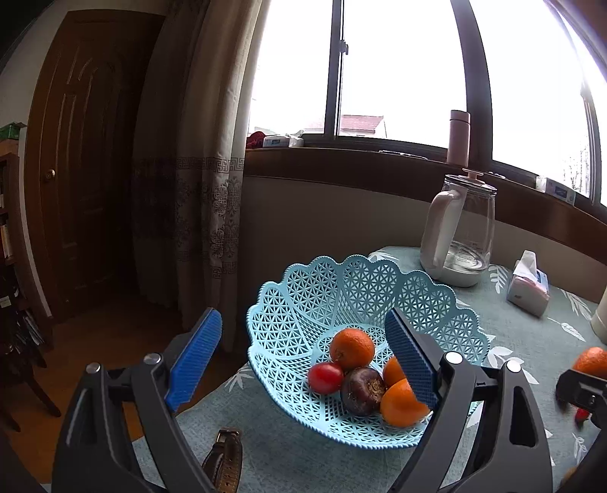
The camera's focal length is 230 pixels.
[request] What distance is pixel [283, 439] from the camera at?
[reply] 4.8in.
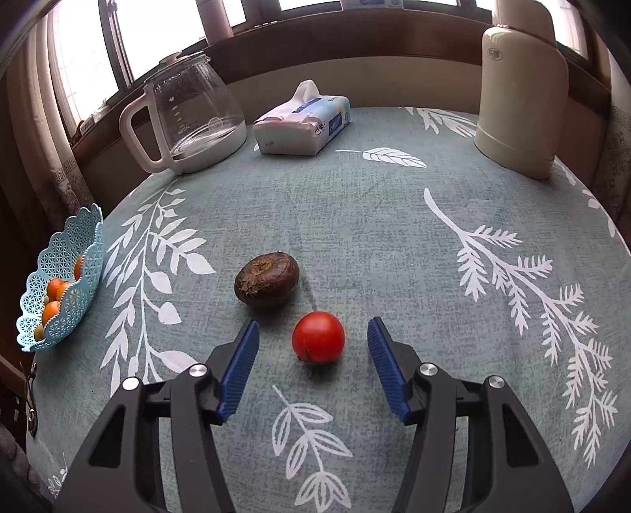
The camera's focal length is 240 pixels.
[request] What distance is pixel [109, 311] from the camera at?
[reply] 7.0in.
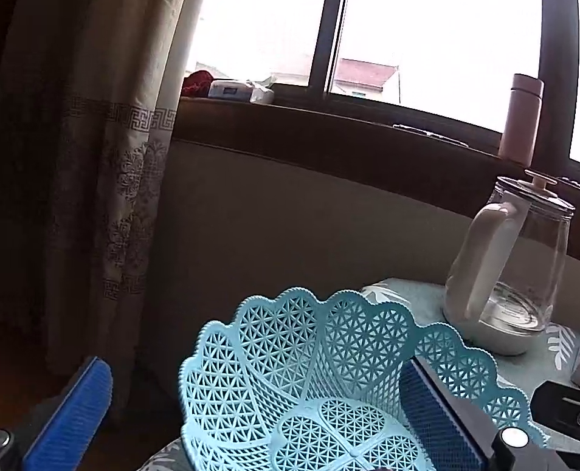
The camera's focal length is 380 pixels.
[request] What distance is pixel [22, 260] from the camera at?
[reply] 41.7in.
